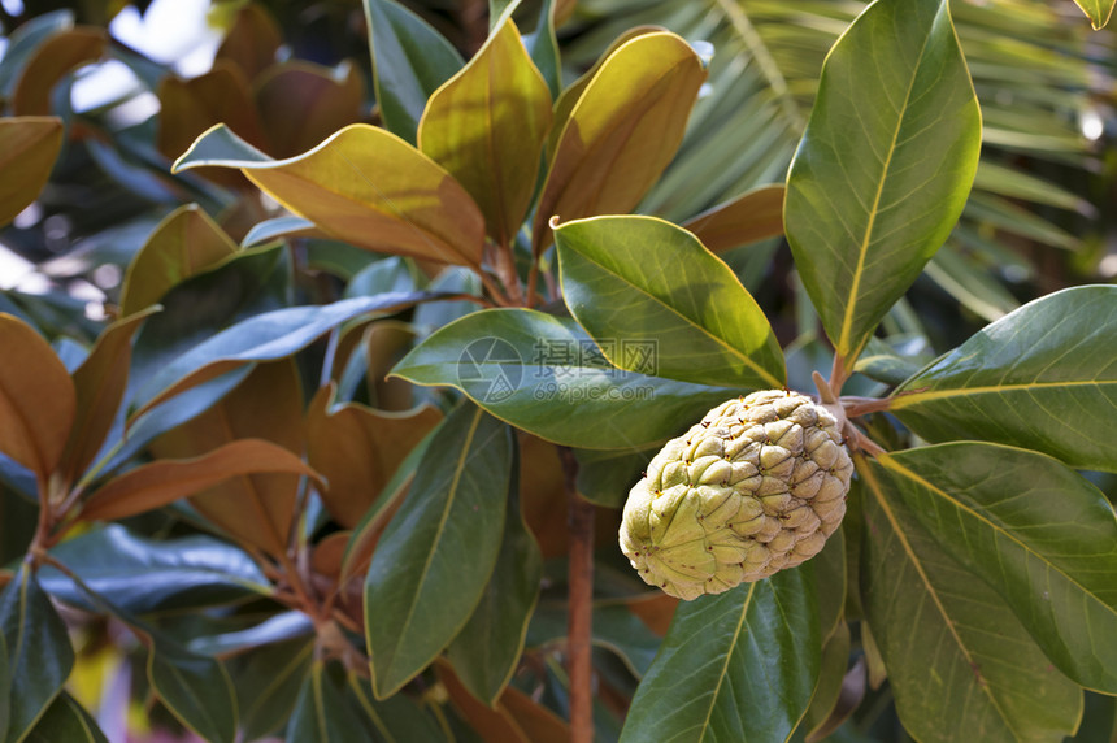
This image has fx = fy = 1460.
Depth of the leaf midrib seen at (872, 216) from the viewer?
Answer:
22.6in
How much jaw opening does the magnolia seed cone seen at (738, 496) require?
Answer:
2.4in
Please, the length of the magnolia seed cone seen at (738, 496)?
Answer:
3.5in
Which sits further from the lens, the glossy green leaf seen at (553, 379) or the magnolia seed cone seen at (738, 496)?
Answer:
the glossy green leaf
Tell me how far into the scene the yellow-green leaf seen at (363, 191) sits, measured from the camera.
Answer:
24.8in
